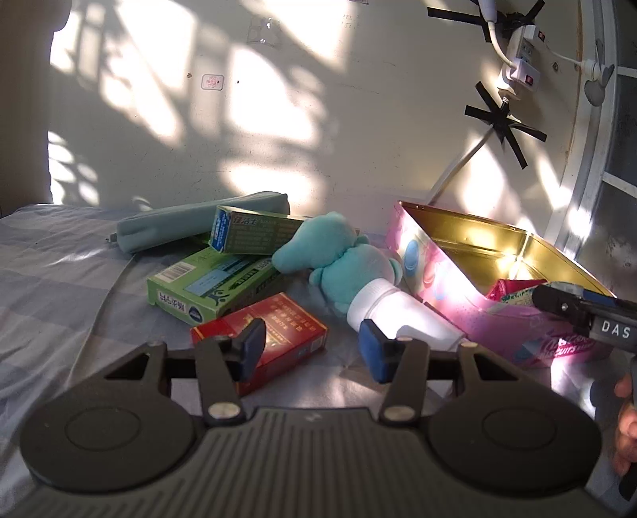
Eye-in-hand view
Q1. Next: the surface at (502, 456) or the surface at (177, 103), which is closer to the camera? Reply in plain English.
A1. Looking at the surface at (502, 456) and the surface at (177, 103), the camera sits closer to the surface at (502, 456).

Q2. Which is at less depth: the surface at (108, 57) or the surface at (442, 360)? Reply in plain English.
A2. In the depth comparison of the surface at (108, 57) and the surface at (442, 360), the closer one is the surface at (442, 360).

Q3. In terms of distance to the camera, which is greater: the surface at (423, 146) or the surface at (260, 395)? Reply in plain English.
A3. Measured from the camera, the farther of the surface at (423, 146) and the surface at (260, 395) is the surface at (423, 146).

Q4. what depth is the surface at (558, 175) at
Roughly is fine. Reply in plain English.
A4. The surface at (558, 175) lies at roughly 0.49 m from the camera.

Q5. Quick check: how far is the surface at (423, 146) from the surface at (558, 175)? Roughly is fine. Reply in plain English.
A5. The Euclidean distance from the surface at (423, 146) to the surface at (558, 175) measures 0.39 m.

